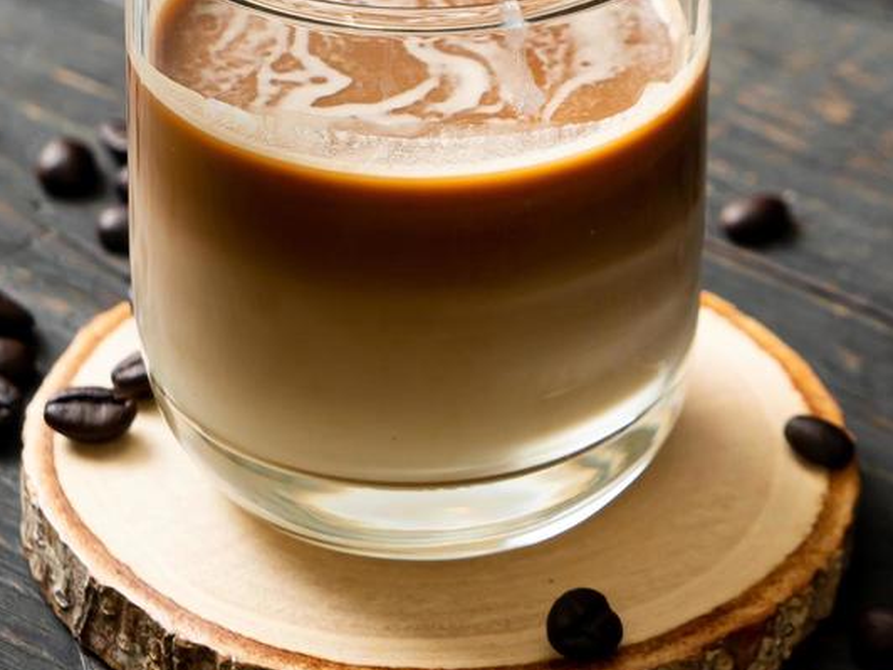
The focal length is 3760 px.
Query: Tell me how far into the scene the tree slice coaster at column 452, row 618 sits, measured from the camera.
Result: Approximately 483 mm
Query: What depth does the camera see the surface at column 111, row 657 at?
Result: Approximately 483 mm
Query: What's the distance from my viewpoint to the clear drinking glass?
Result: Approximately 457 mm
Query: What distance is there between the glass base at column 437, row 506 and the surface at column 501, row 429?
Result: Approximately 16 mm
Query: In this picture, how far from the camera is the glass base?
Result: Approximately 482 mm
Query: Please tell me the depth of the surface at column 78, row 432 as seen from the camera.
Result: Approximately 501 mm
